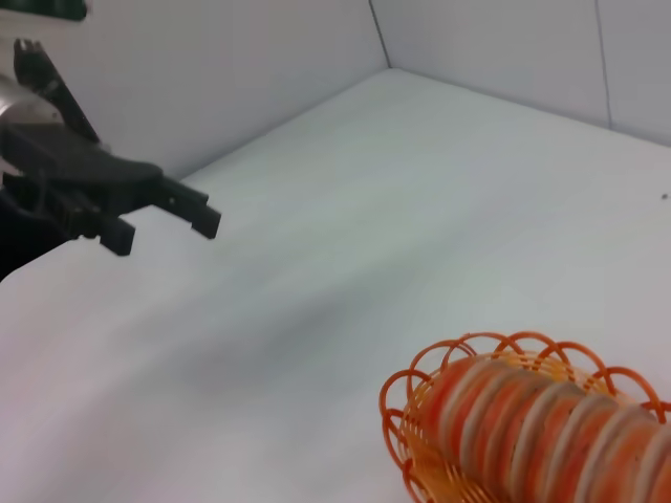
Calculate the distance from the surface at 134,60 to the surface at 243,345. (in meters)
0.453
Estimate how far from the lens the surface at 221,414 is. (in meters)
0.493
How far apart are the surface at 164,388 and the surface at 480,68 in real space, point to point in meters?
0.505
Is the surface at 560,72 in front of the surface at 134,60, as seen from the camera? (Y/N)
Y
Which sits in front relative to the camera, the surface at 328,293 or the surface at 480,68?
surface at 328,293
Quick check: how far is the surface at 328,293 from the surface at 221,414 in meters?
0.139
